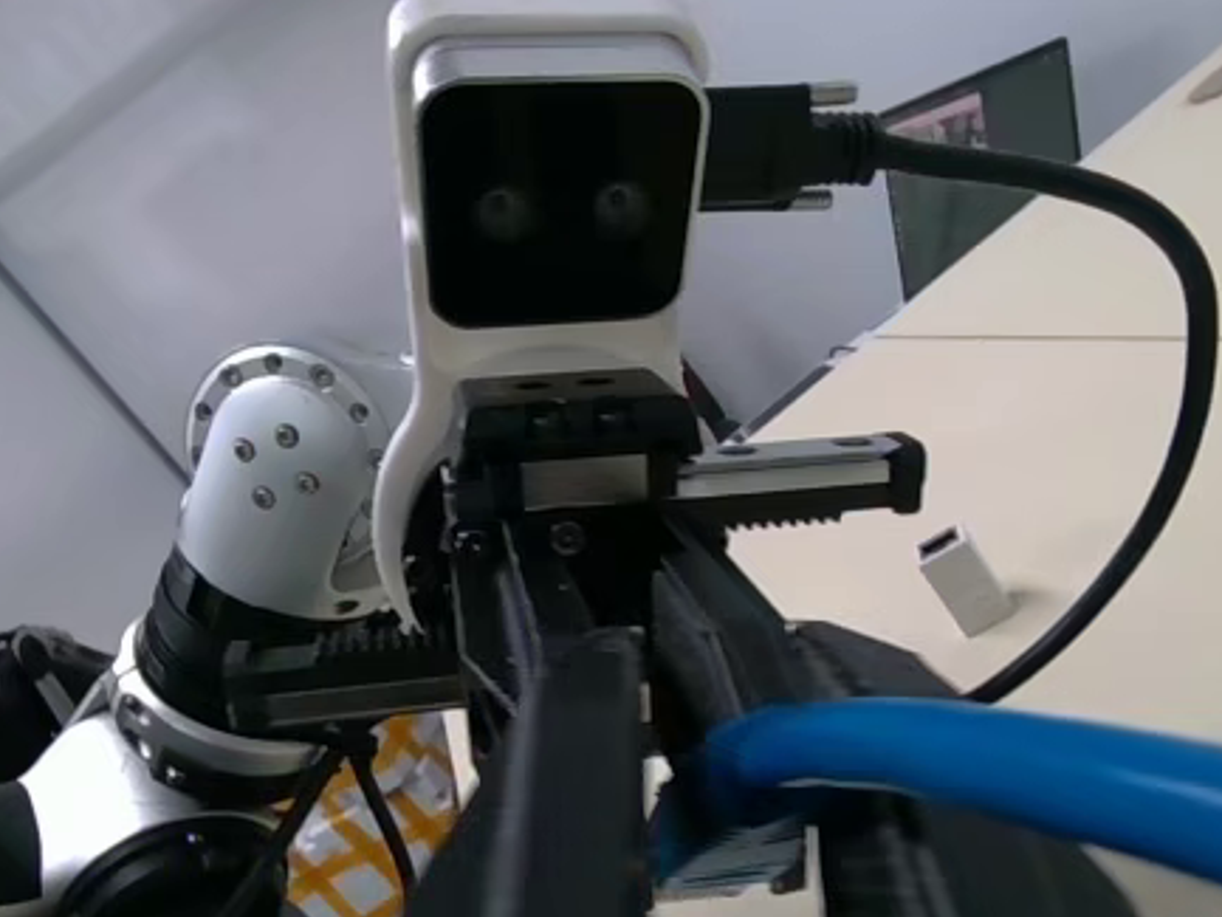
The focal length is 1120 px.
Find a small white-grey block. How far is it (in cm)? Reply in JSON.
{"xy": [963, 585], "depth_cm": 38.9}
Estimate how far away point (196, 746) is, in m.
0.300
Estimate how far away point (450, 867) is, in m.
0.067
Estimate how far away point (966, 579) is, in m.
0.388
